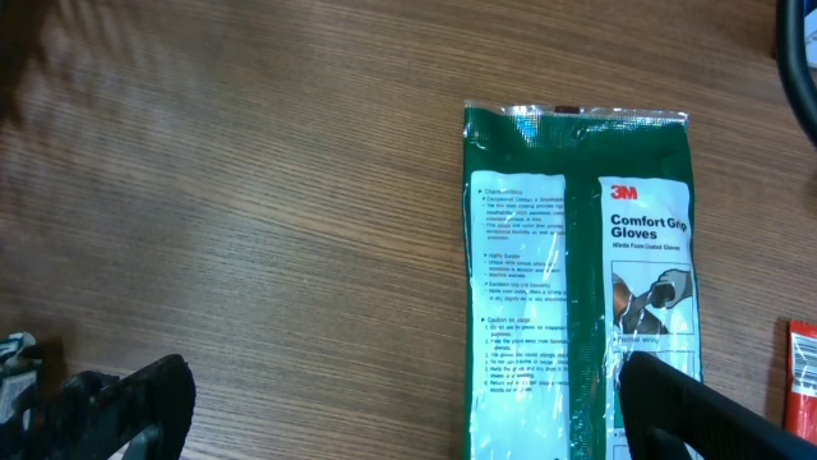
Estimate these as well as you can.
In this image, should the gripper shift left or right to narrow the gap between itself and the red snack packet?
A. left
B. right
B
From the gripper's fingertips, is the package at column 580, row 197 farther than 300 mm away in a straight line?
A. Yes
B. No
B
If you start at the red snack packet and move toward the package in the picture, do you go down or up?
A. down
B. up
B
